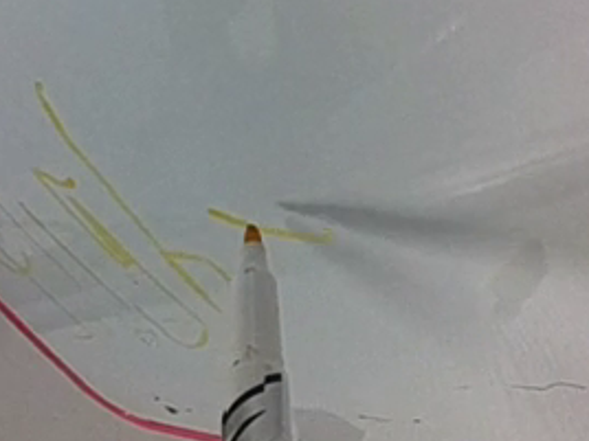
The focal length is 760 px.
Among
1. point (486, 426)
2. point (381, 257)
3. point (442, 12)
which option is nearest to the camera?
point (442, 12)

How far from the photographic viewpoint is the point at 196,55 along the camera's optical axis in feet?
0.420

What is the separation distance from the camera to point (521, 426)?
174 mm

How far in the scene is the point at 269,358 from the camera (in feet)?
0.370

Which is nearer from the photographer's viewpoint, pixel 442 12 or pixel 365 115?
pixel 442 12

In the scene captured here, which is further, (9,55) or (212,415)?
(212,415)

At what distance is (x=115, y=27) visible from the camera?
0.432 feet

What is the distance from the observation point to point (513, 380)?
16.1 centimetres

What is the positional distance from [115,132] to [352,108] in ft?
0.194

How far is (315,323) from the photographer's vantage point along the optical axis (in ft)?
0.584

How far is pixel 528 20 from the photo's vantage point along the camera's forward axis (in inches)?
3.69

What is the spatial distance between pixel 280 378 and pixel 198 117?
0.179ft

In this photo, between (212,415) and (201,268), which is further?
(212,415)

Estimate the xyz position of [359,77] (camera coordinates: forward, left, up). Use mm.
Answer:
(115, -10, 22)

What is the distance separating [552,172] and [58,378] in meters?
0.320

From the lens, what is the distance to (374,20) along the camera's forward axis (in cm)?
10.5

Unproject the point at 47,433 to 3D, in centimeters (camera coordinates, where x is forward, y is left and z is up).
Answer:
(36.1, 12.2, -11.0)

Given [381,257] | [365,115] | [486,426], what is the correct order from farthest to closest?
[486,426], [381,257], [365,115]

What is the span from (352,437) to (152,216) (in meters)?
0.095

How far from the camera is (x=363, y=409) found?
7.97 inches

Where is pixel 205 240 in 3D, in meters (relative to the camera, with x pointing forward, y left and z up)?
(0.173, 0.020, -0.005)

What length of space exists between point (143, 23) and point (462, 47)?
0.187ft

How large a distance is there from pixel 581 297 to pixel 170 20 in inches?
3.45
